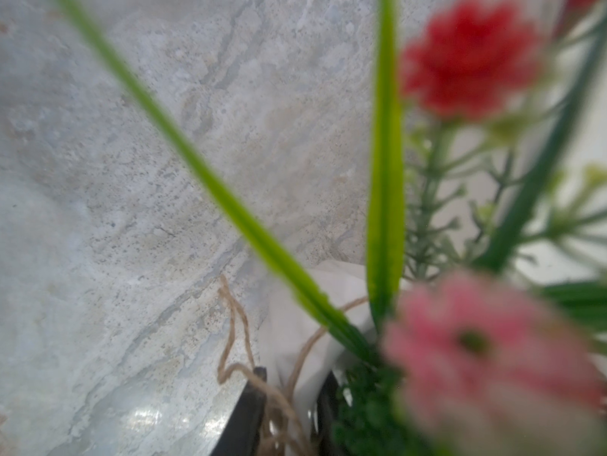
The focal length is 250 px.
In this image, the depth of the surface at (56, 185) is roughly 4.9 inches.
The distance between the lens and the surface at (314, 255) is 6.2 inches.
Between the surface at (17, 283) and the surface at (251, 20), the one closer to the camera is the surface at (17, 283).
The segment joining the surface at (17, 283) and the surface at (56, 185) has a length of 1.9 inches.
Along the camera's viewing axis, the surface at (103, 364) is 5.0 inches out.
